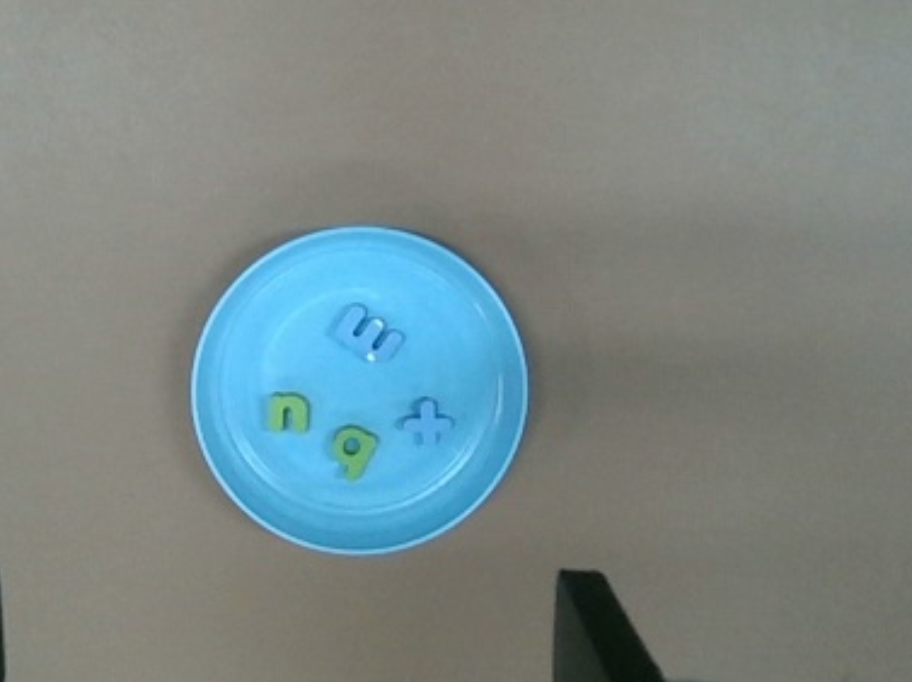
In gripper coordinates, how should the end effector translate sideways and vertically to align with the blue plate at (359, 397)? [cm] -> 2.3 right, 5.3 down
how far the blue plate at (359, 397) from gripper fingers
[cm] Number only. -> 41.3
